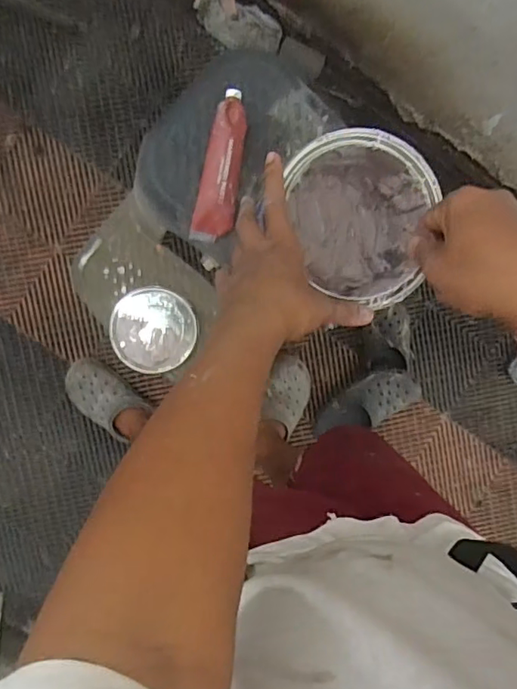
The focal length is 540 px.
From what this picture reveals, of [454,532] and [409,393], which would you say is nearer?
[454,532]

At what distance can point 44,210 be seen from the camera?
1.21 metres

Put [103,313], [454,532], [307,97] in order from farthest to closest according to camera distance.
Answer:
[103,313], [307,97], [454,532]

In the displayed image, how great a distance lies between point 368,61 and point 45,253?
2.840 ft

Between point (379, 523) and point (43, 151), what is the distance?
42.77 inches

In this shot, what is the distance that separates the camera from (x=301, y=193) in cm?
68.6

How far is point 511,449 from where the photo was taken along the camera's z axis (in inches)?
54.08

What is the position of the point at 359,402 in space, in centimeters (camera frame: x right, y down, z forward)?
(23.2, 13.3, 124.9)

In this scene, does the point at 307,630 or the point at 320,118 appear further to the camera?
the point at 320,118

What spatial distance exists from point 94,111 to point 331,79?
604mm

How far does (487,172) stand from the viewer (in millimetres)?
1349

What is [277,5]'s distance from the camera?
126.3 centimetres

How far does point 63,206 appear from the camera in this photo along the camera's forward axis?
3.999 feet

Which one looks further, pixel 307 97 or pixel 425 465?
pixel 425 465

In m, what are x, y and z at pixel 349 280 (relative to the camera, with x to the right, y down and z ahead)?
(0.110, -0.077, 0.657)

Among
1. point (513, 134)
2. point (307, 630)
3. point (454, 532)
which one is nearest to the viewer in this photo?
point (307, 630)

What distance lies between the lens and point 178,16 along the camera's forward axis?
121.7 cm

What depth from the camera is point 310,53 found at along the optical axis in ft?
4.41

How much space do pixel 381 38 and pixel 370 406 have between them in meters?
0.79

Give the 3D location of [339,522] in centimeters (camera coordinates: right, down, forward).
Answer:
(7.4, 16.2, 49.6)

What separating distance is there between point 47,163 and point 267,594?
1109 mm

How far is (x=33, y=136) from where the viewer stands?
3.920 ft

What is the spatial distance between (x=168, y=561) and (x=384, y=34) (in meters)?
1.18
